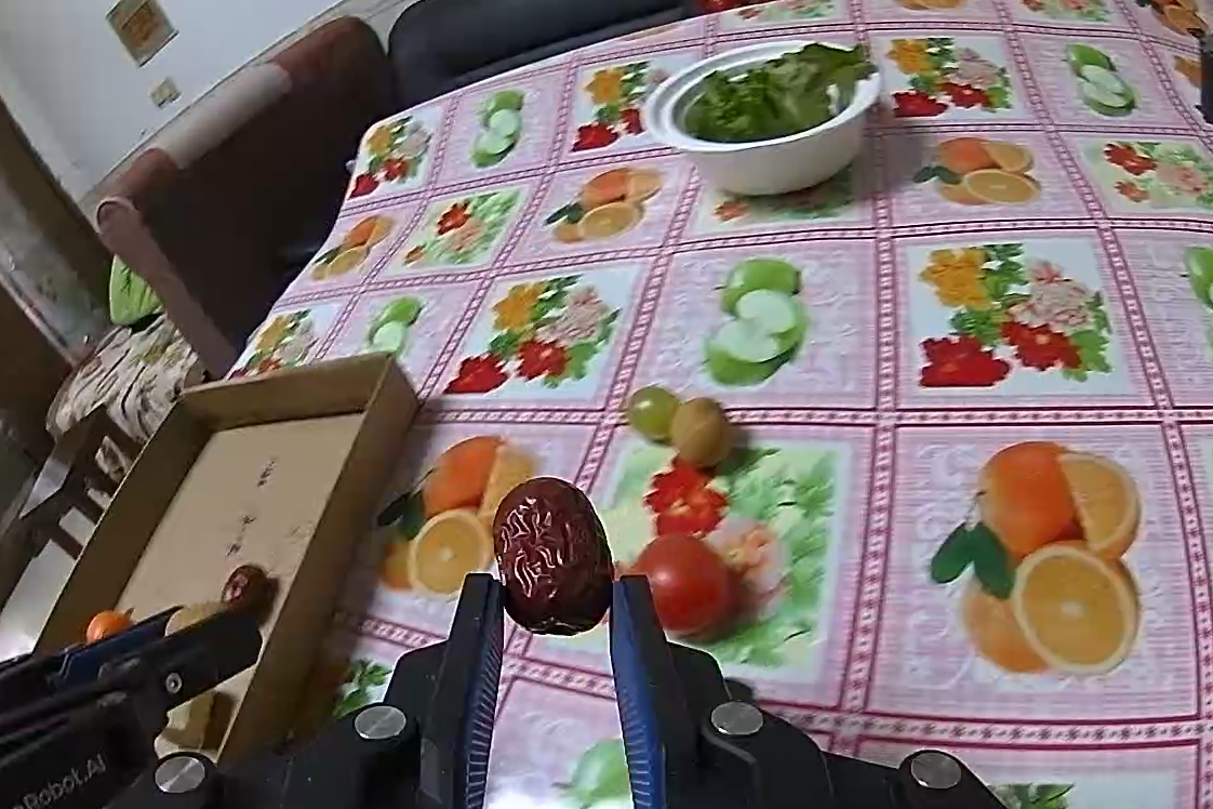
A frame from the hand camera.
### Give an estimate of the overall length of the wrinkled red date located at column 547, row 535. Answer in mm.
It's 30mm long.

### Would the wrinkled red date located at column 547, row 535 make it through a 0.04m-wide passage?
Yes

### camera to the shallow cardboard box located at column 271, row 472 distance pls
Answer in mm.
375mm from the camera.

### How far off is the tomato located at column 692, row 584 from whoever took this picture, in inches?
About 8in from the camera.

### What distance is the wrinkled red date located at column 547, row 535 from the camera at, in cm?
About 12cm from the camera.

